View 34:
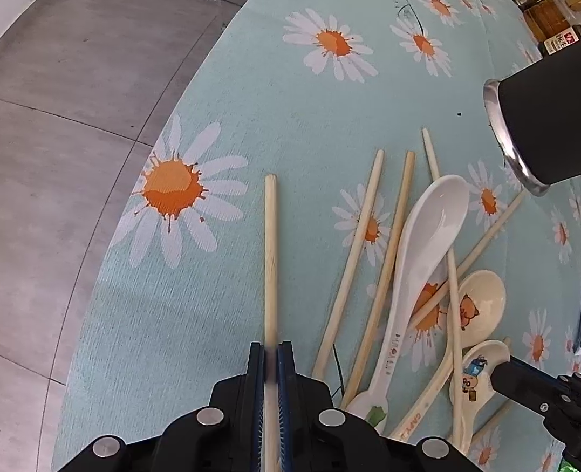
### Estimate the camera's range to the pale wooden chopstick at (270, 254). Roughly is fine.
135 millimeters

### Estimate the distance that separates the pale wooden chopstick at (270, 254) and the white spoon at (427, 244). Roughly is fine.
80 millimeters

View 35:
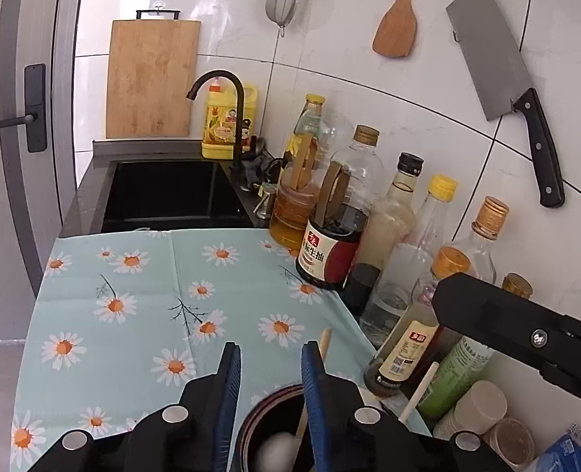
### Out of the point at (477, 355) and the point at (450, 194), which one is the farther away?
The point at (450, 194)

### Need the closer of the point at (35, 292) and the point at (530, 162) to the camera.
The point at (530, 162)

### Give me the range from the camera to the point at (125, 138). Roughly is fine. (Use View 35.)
883 millimeters

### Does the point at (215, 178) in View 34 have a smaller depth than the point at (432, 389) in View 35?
Yep

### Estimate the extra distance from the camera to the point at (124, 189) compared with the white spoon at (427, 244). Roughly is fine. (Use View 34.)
787 millimeters

